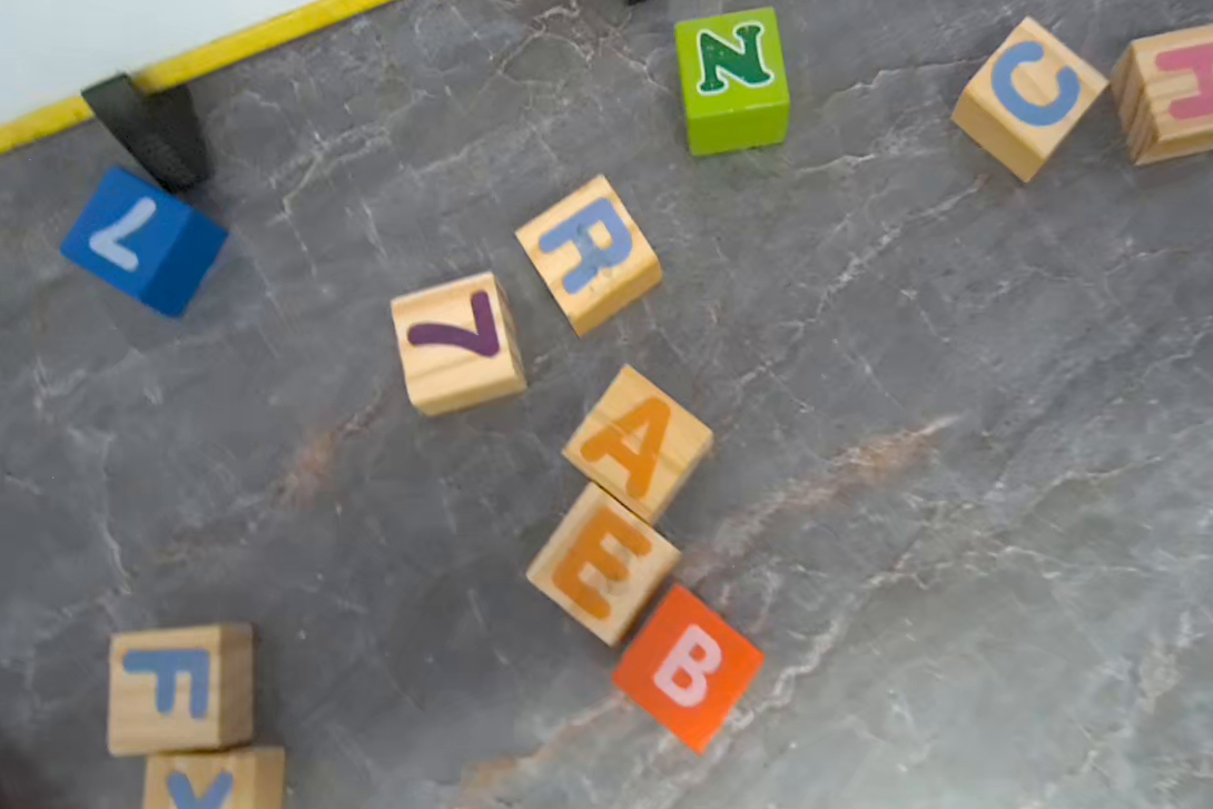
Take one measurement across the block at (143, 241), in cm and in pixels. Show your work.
True span ~ 2.9 cm
Edge pixels: (117, 288), (170, 195)
Apparent span = sqrt((170 - 117)**2 + (288 - 195)**2) = 107 px
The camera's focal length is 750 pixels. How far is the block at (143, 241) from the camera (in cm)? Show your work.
Distance = focal length * true span / apparent span = 750 * 2.9 / 107 = 20.3 cm
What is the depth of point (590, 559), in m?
0.197
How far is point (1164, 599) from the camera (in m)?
0.205
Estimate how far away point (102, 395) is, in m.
0.220
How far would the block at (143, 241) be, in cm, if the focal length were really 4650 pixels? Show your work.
Distance = focal length * true span / apparent span = 4650 * 2.9 / 107 = 126.0 cm
